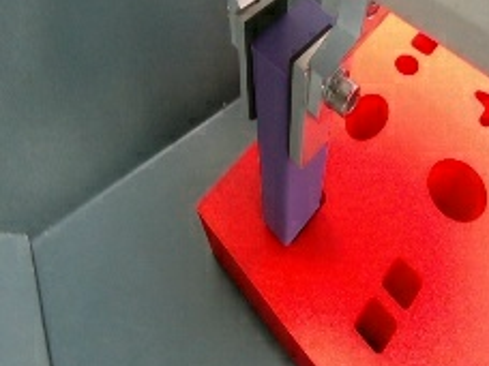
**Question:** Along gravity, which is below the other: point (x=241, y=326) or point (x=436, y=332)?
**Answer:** Point (x=241, y=326) is lower.

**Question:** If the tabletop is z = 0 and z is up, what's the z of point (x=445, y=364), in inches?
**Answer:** Its height is 2.0 inches.

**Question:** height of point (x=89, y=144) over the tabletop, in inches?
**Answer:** Its height is 1.3 inches.

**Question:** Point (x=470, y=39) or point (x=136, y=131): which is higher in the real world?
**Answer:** Point (x=470, y=39) is higher.

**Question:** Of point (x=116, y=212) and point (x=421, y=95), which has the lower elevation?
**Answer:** Point (x=116, y=212) is lower.

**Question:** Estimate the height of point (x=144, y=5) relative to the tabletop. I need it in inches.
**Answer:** It's 3.4 inches up.

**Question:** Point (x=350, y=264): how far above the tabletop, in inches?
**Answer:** It's 1.9 inches up.

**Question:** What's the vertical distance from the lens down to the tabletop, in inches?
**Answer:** The camera is at 9.2 inches.

